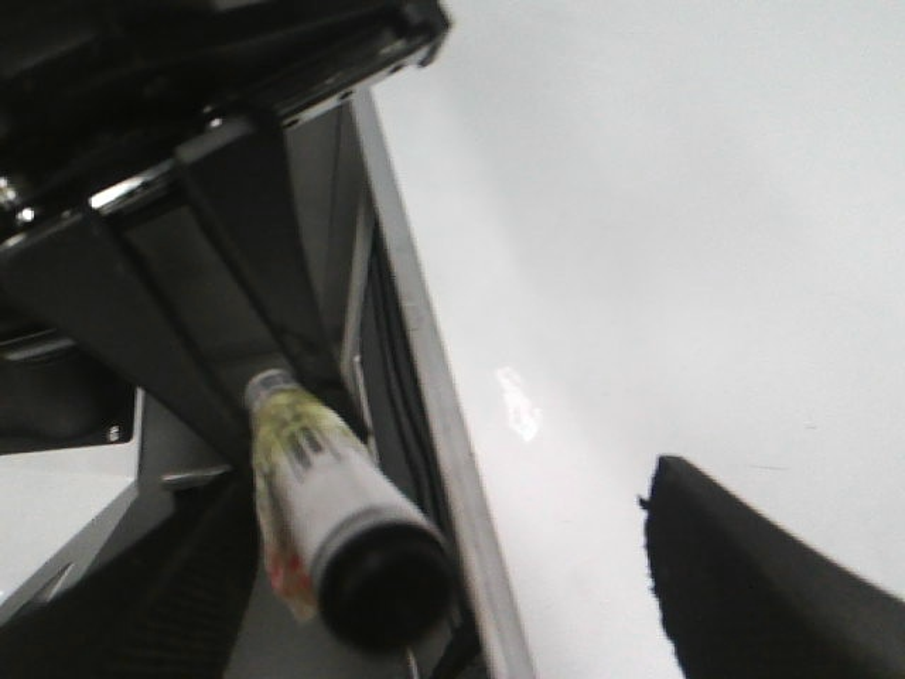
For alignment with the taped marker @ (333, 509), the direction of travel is left.
